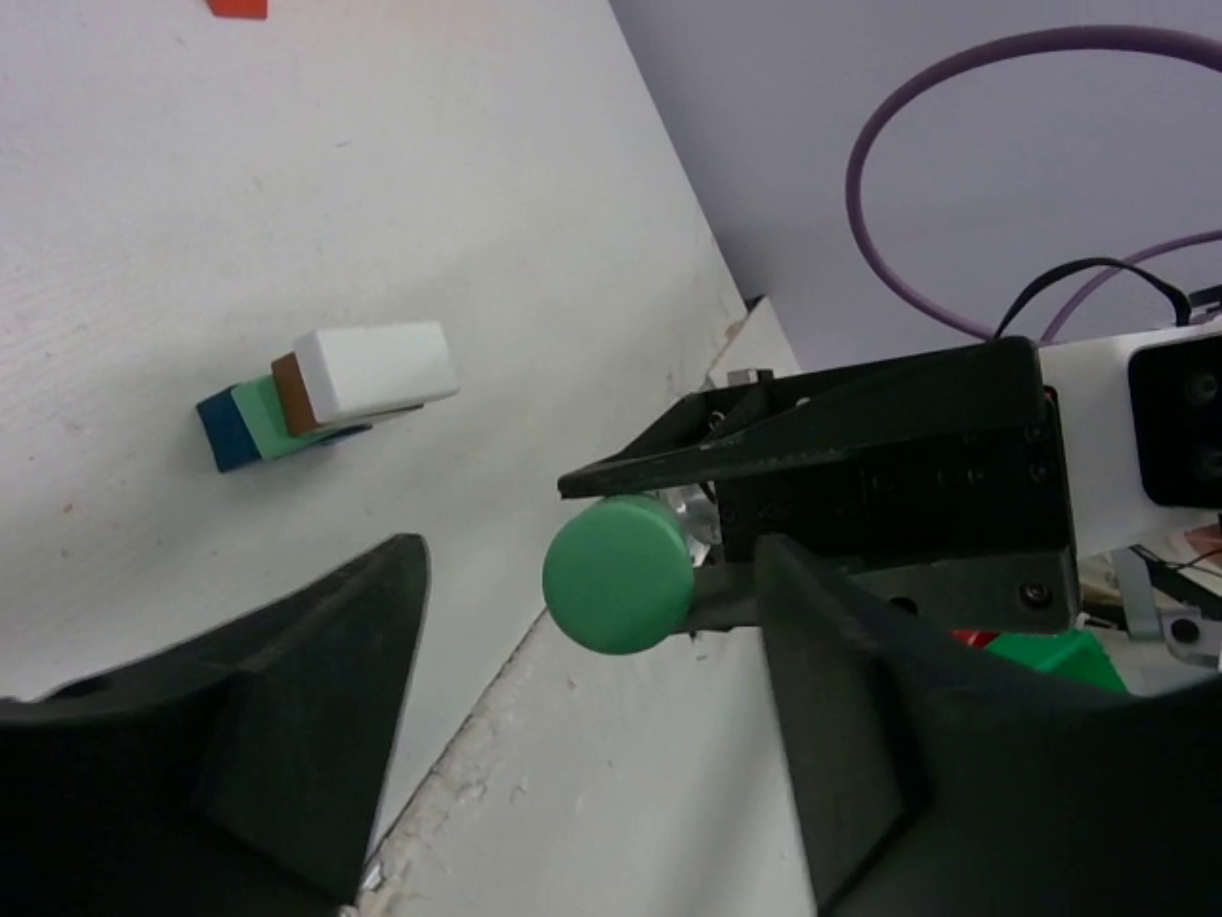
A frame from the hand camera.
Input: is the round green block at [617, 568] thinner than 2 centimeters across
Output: No.
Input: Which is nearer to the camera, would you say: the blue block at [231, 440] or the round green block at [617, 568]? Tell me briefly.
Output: The round green block, it seems.
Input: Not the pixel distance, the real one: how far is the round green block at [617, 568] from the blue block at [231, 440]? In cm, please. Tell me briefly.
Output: Straight line: 21.0 centimeters.
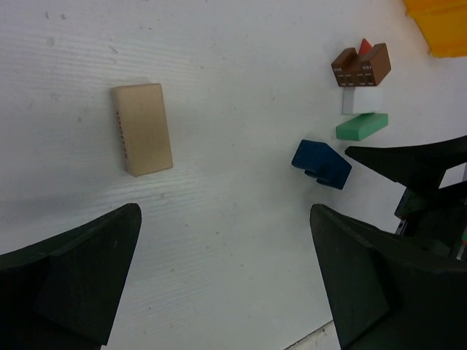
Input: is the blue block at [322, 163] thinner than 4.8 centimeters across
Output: Yes.
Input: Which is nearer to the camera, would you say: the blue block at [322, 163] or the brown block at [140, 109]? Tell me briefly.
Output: The brown block, it seems.
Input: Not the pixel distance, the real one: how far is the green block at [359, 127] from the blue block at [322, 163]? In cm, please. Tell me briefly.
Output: Straight line: 7.3 centimeters.
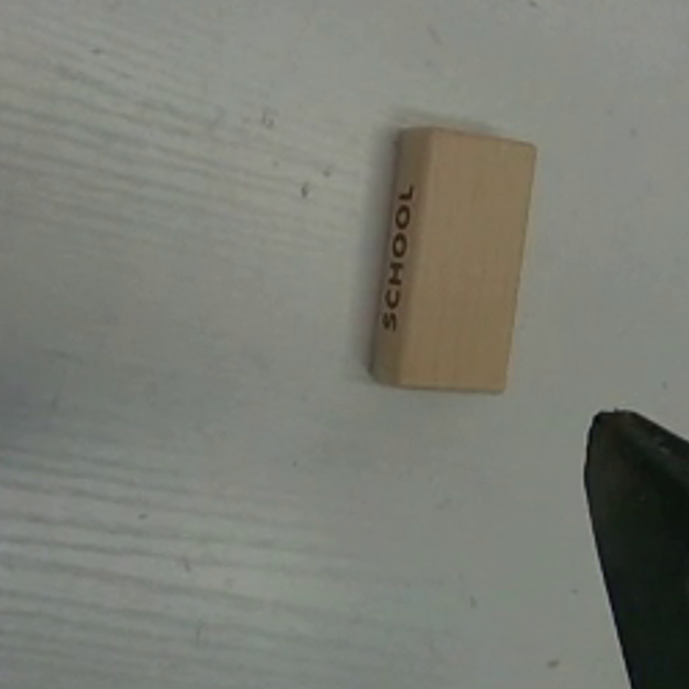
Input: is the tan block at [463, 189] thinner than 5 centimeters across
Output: Yes.
